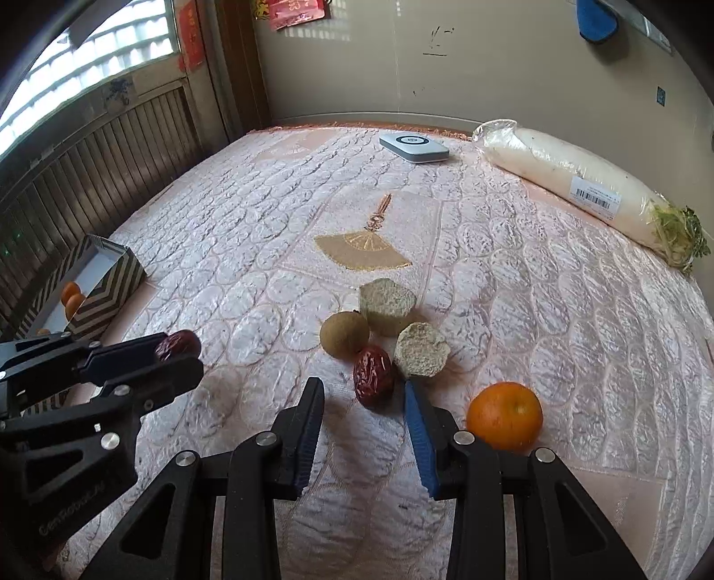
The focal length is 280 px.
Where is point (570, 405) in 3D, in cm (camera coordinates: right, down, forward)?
(11.2, 4.7, 10.9)

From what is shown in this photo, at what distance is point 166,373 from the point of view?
0.10 m

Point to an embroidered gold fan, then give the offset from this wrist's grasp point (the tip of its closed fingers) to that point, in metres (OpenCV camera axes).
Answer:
(362, 250), offset (0.001, -0.084, 0.062)

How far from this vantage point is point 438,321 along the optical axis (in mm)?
149

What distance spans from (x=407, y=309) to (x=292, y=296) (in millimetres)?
74

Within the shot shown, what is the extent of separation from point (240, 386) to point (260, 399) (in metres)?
0.01

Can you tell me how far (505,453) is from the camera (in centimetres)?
7.1

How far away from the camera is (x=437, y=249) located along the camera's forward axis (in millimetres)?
186

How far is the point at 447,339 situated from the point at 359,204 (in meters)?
0.15

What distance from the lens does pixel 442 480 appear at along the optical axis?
6.4 centimetres

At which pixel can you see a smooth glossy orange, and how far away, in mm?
[504, 424], 89 mm

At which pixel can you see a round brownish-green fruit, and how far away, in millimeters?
(344, 335), 126 millimeters

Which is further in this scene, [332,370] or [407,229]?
[407,229]

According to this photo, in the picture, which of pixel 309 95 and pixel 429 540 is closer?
pixel 429 540

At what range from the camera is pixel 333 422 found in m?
0.12

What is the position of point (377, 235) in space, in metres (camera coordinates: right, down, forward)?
(0.014, -0.062, 0.201)

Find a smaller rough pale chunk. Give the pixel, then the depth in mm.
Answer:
(419,350), 122 mm

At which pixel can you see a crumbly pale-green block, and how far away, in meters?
(388, 305), 0.139 meters

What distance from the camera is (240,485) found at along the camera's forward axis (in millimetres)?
56

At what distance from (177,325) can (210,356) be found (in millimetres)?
46

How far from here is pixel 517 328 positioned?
14.1 centimetres

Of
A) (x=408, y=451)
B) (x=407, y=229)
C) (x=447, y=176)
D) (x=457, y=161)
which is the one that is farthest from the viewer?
(x=457, y=161)

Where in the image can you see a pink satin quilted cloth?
(558, 313)
